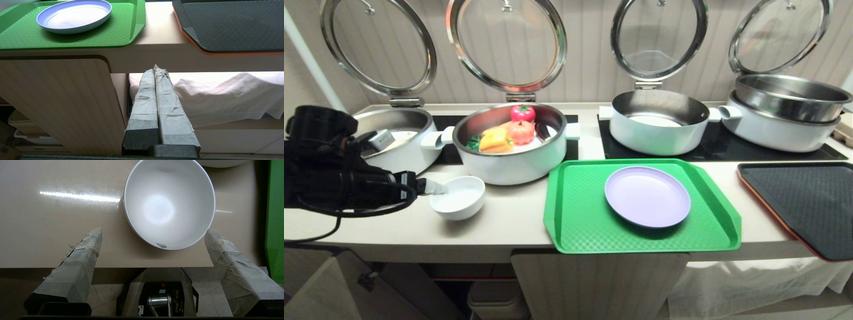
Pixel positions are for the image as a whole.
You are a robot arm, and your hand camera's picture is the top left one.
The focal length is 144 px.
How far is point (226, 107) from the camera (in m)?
0.648
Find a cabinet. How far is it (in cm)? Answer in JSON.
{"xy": [57, 99], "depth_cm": 49.1}
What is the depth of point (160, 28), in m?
0.358
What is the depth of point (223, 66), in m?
0.364
